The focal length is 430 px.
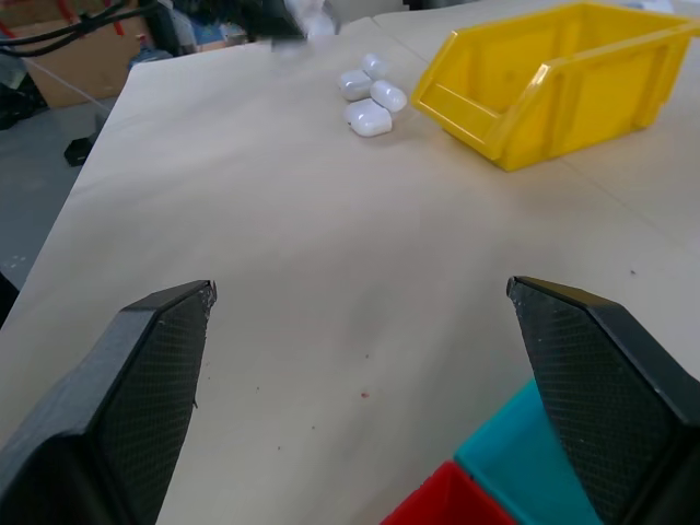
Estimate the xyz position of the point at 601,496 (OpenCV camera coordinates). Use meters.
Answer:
(0.042, 0.038, 0.069)

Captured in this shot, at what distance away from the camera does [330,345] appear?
0.725 feet

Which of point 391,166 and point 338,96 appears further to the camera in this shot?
point 338,96

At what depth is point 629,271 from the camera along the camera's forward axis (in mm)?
237

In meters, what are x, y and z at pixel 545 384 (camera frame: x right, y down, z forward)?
(0.041, 0.025, 0.087)

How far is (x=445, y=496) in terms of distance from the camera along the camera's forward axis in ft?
0.433

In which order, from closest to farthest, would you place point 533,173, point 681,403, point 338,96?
point 681,403, point 533,173, point 338,96

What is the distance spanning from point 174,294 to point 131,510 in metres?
0.038

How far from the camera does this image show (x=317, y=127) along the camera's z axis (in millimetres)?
420

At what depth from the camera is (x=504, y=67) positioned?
375mm

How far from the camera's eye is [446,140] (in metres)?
0.371

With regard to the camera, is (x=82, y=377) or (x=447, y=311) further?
(x=447, y=311)

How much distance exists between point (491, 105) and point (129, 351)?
1.297 ft

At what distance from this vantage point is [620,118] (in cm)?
31.8

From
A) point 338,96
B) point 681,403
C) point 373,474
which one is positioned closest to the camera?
point 681,403

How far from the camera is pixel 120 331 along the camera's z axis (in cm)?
6.9

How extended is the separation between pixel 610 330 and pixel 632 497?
24mm

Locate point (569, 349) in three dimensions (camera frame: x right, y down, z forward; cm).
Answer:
(4.1, 1.6, 7.8)

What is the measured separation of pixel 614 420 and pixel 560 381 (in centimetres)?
1.5

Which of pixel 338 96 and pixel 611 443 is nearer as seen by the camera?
pixel 611 443

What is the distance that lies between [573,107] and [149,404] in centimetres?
32.0

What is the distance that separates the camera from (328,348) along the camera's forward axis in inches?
8.63

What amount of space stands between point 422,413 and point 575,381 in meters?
0.120
